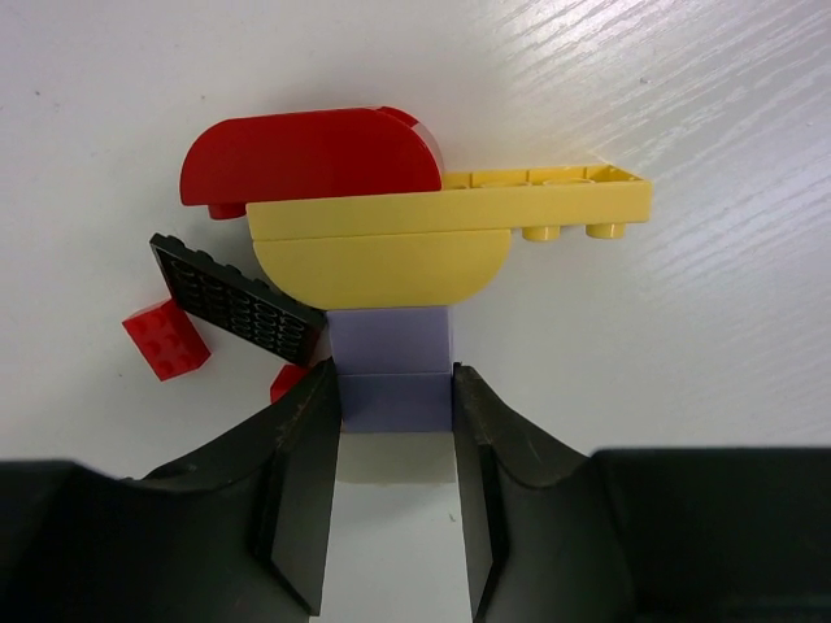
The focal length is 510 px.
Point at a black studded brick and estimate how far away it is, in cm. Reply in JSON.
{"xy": [212, 291], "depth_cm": 15.3}
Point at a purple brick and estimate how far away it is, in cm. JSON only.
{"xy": [379, 403], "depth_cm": 14.1}
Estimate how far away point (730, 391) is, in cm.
16.6
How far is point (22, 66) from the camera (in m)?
0.14
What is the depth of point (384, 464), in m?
0.15
